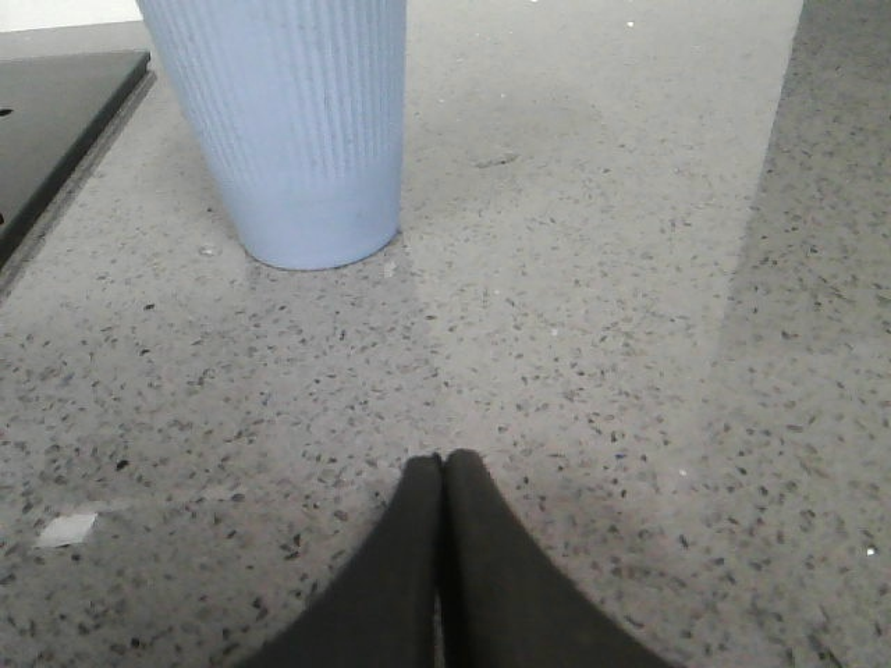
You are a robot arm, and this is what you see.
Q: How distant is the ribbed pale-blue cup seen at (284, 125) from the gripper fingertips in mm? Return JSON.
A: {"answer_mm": 121}
